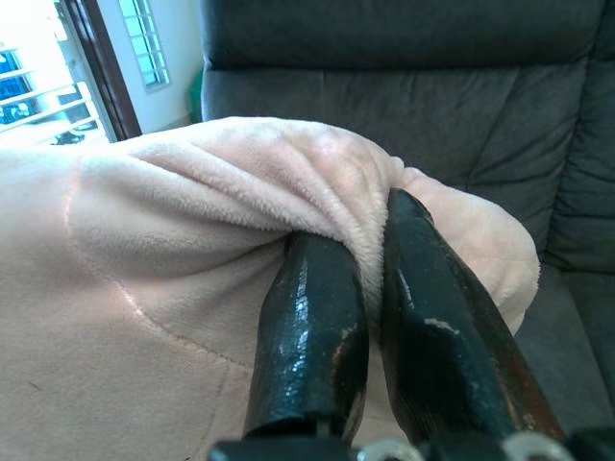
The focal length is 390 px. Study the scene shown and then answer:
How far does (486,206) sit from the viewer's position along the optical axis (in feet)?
0.348

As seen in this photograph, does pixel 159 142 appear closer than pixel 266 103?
Yes

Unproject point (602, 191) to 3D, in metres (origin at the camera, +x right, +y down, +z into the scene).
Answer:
(0.468, -0.047, 0.599)

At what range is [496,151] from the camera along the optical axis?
627 millimetres

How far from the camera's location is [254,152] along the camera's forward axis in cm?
8.2

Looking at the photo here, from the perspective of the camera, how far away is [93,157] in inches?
3.62

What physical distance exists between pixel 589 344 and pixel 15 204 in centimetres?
62.8

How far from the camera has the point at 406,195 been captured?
9.0 centimetres

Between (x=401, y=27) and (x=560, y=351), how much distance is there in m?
0.523

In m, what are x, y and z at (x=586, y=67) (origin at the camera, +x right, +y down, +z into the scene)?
(0.435, -0.238, 0.589)

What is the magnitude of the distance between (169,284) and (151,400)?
29mm

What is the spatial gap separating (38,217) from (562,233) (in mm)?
738

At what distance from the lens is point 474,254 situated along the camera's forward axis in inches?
3.75

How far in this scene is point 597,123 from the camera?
0.589m

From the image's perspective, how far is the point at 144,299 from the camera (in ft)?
0.287

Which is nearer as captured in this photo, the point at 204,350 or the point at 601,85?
the point at 204,350

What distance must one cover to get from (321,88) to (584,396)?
588 mm

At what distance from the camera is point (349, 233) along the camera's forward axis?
7.1 cm

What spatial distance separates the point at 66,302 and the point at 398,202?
0.266 feet

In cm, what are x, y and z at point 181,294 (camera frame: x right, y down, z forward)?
(-2.8, 1.6, 8.6)
